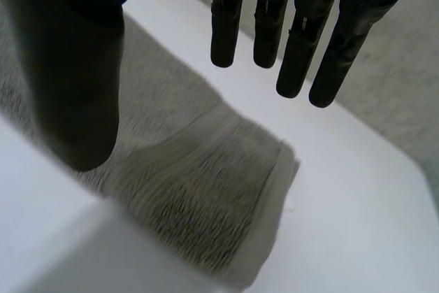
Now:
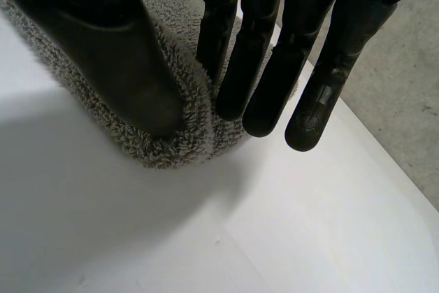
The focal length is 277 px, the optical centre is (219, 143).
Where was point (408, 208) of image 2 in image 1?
[353, 153]
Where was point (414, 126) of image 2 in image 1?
[360, 75]
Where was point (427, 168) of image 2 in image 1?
[382, 113]
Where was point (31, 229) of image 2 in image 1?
out of view
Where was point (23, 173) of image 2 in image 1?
out of view
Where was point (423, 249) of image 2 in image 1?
[362, 186]
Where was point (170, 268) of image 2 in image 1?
[33, 225]
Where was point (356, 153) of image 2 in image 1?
[292, 113]
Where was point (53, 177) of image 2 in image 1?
out of view
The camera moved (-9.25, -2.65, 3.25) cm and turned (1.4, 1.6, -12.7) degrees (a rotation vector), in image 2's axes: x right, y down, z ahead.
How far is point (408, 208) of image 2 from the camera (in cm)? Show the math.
Same point in image 1: (353, 153)
Lens distortion: small
With the camera's turn undone = (353, 153) rotated by (-1.4, -1.6, 12.7) degrees = (338, 188)
Disparity in x = 338 - 408 = -70 px
Pixels from centre = 338 - 219 = 119 px
Depth = (focal length × move right - pixels from centre × move ahead) / disparity = (277 × (-9.25) - 119 × 3.25) / (-70) = (-2562.25 - 386.75) / (-70) = -2949 / (-70) = 42.1 cm
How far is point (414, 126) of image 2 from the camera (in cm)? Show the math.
Same point in image 1: (360, 75)
Lens distortion: small
With the camera's turn undone = (360, 75) rotated by (-1.4, -1.6, 12.7) degrees = (360, 114)
Disparity in x = 360 - 414 = -54 px
Pixels from centre = 360 - 219 = 141 px
Depth = (focal length × move right - pixels from centre × move ahead) / disparity = (277 × (-9.25) - 141 × 3.25) / (-54) = (-2562.25 - 458.25) / (-54) = -3020.5 / (-54) = 55.9 cm
